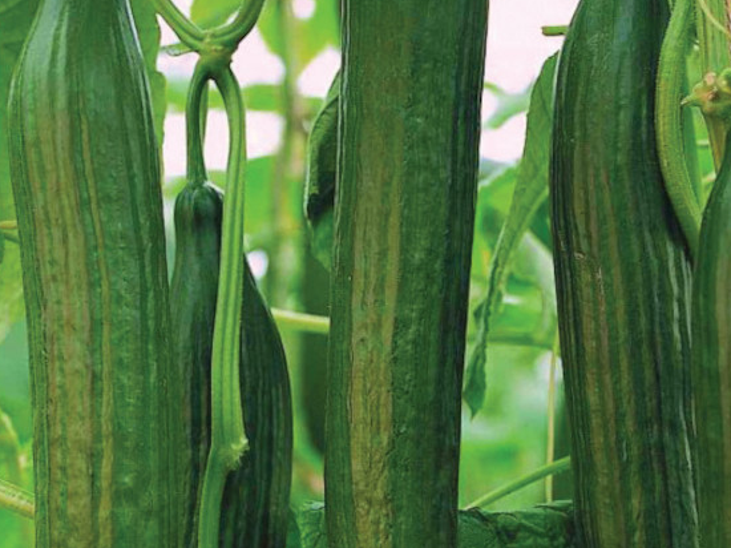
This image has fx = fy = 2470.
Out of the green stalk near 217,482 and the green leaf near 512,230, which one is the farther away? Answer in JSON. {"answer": "green leaf"}
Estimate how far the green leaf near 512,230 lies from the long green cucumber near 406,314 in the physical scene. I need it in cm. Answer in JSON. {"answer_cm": 20.9}
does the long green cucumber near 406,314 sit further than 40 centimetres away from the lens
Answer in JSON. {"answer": true}
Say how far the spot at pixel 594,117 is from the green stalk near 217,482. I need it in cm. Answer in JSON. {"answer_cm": 16.6}
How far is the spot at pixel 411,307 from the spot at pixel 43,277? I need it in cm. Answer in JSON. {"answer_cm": 10.8}
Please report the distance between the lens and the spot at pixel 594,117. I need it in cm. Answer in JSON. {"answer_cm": 74.1}
